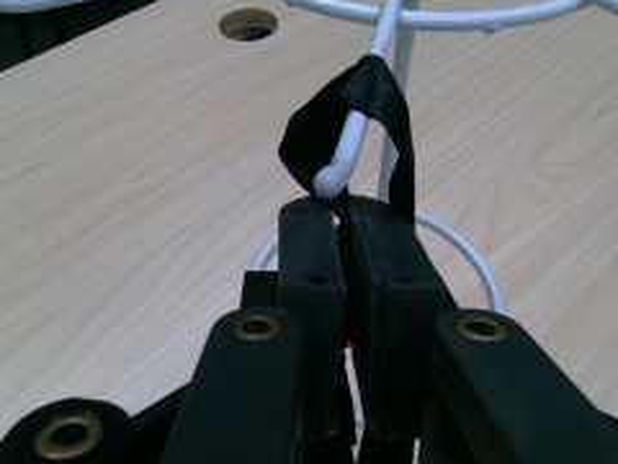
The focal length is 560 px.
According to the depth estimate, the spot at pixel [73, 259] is 32 cm from the camera.
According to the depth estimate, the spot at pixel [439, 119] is 40 cm from the camera.
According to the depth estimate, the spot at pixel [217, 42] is 46 cm from the camera.
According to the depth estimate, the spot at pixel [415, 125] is 39 cm from the camera.
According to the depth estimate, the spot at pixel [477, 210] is 35 cm from the camera.
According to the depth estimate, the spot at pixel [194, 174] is 36 cm from the camera.
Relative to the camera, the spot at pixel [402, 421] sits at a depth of 9 cm.
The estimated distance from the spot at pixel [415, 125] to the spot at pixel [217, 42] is 18 cm.
